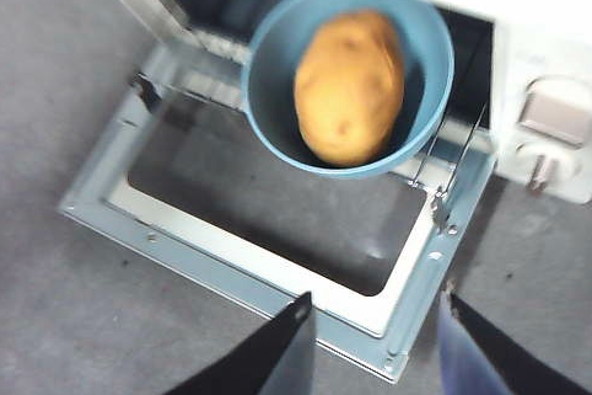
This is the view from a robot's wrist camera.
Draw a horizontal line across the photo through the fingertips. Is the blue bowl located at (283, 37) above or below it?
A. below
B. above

B.

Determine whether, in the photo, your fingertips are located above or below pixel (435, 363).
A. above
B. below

A.

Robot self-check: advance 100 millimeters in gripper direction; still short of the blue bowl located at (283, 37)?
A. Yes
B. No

A.

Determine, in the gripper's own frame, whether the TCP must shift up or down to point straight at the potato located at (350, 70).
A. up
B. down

A.

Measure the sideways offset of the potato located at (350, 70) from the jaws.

1.5 centimeters left

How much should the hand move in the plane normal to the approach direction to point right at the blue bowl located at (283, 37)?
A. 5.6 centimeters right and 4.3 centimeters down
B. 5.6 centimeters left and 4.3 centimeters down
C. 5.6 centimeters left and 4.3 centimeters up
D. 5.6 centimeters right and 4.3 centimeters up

C.

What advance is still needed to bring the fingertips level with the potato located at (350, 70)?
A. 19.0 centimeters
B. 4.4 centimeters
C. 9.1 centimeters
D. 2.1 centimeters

A.

